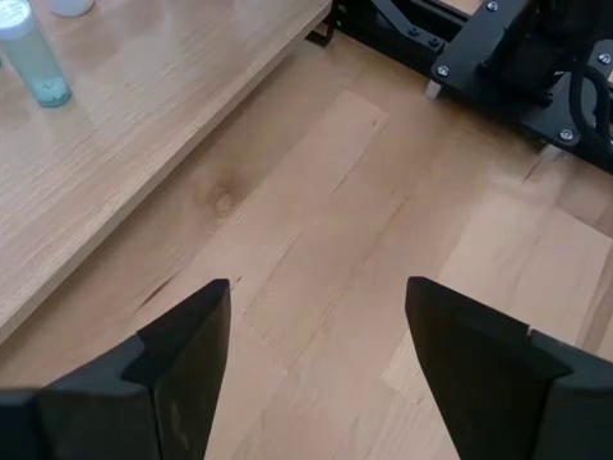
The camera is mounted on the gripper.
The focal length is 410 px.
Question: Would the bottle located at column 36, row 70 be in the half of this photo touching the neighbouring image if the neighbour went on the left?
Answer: yes

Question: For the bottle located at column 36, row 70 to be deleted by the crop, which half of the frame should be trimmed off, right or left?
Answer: left

